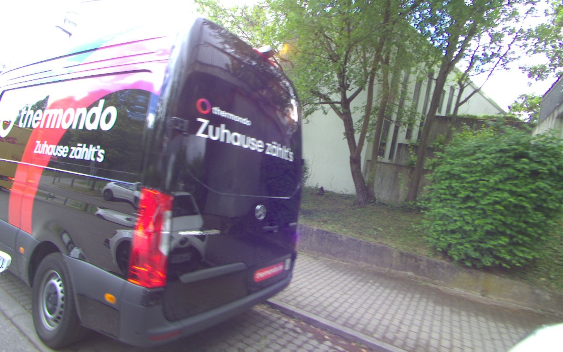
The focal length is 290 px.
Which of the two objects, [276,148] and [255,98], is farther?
[276,148]

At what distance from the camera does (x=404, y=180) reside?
9.88 meters

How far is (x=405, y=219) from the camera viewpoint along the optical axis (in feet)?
23.9

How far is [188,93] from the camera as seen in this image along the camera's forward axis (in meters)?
1.83

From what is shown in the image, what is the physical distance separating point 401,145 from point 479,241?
7.03 metres

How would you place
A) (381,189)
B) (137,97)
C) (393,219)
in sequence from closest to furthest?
(137,97), (393,219), (381,189)

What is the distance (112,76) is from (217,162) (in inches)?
43.4

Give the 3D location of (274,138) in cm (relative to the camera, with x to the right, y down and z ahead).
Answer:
(-7, -38, 253)

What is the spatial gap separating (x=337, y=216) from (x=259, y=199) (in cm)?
510

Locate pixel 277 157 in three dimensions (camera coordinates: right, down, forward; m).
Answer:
(-0.05, -0.23, 2.66)

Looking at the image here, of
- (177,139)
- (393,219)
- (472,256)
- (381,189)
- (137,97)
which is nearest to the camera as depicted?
(177,139)

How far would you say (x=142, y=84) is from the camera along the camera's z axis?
199cm

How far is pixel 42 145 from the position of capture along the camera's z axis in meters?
2.58

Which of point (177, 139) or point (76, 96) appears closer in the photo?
point (177, 139)

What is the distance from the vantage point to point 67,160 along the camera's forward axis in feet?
7.68

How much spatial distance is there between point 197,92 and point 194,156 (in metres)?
0.41

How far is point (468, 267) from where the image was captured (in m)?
5.13

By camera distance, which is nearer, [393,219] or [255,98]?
[255,98]

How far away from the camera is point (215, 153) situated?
2.02m

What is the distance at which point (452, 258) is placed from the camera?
215 inches

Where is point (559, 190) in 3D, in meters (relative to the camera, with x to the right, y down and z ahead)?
(4.42, 0.10, 4.61)

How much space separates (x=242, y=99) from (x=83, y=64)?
1499mm

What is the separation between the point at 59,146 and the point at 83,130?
0.26 m
